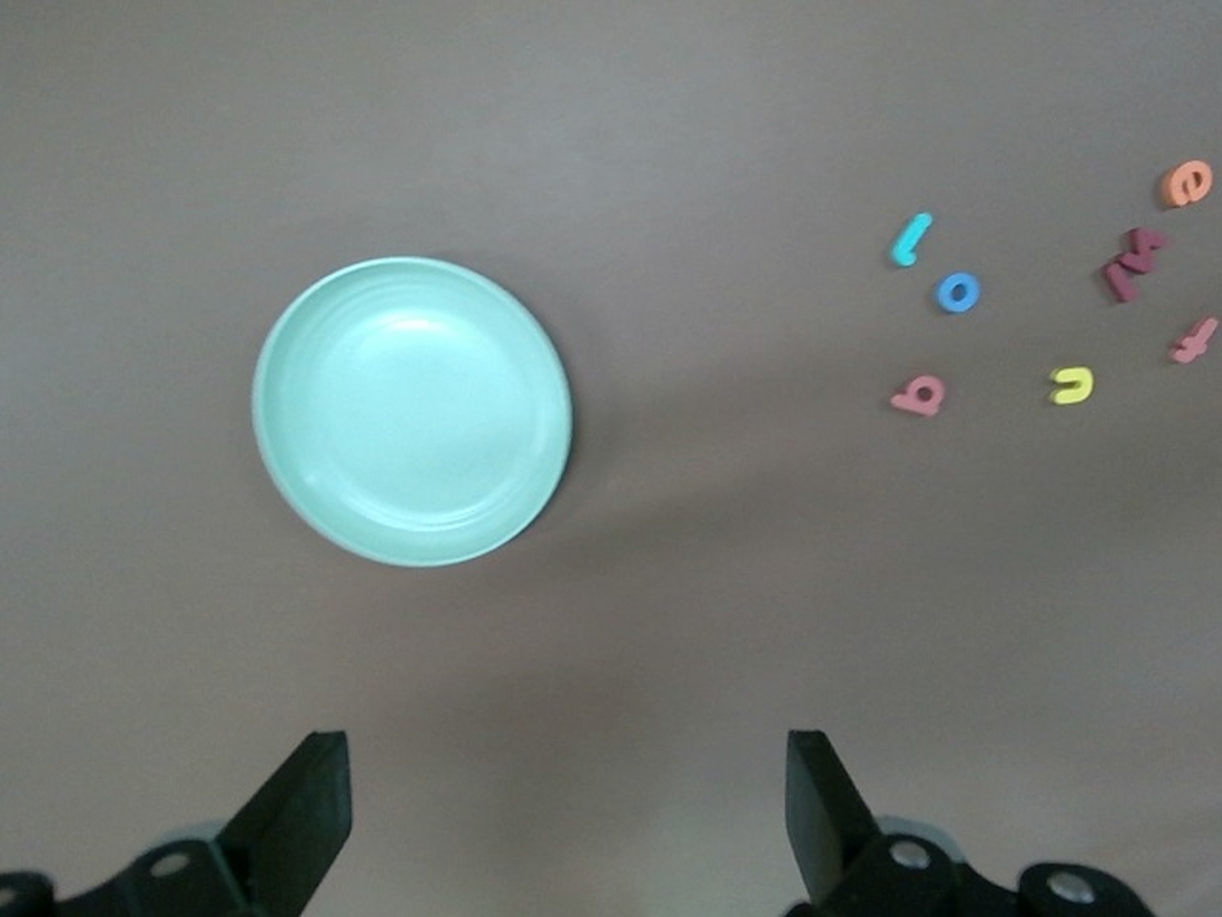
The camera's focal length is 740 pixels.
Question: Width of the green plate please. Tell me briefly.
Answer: 7.9 inches, roughly.

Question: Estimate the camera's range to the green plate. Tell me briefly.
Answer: Depth: 19.2 inches.

